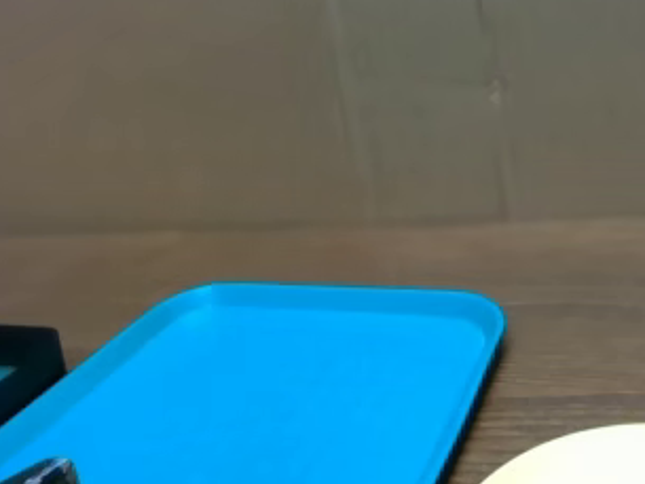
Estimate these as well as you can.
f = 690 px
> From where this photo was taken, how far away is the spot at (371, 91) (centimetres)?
64.9 centimetres.
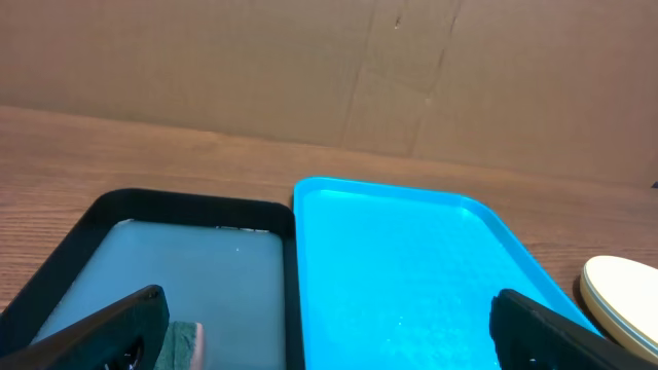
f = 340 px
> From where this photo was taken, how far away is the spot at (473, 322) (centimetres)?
32.7 centimetres.
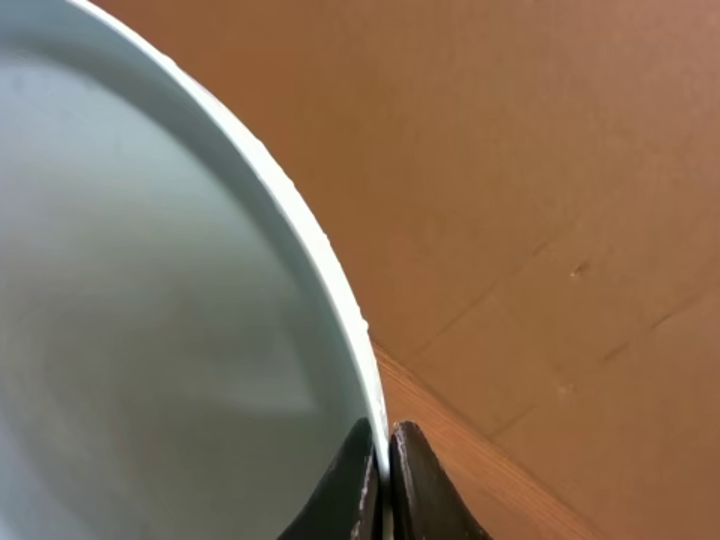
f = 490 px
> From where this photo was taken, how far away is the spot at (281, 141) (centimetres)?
53.9 centimetres.
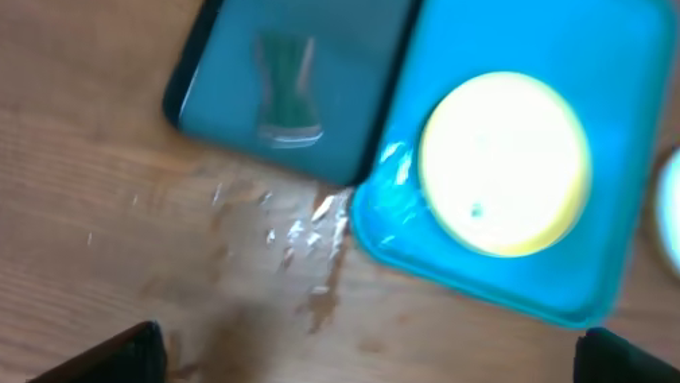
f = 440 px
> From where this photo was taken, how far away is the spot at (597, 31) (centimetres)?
48.4 centimetres.
